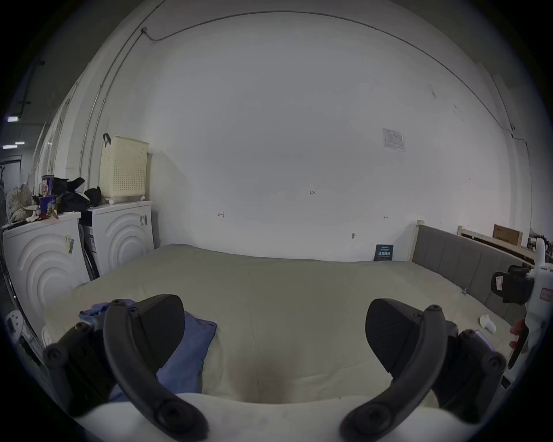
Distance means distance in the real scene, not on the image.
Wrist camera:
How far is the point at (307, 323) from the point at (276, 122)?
Looks like 1.178 metres.
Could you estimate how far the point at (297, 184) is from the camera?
About 1.079 metres.
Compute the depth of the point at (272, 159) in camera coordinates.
Its depth is about 1.060 metres.
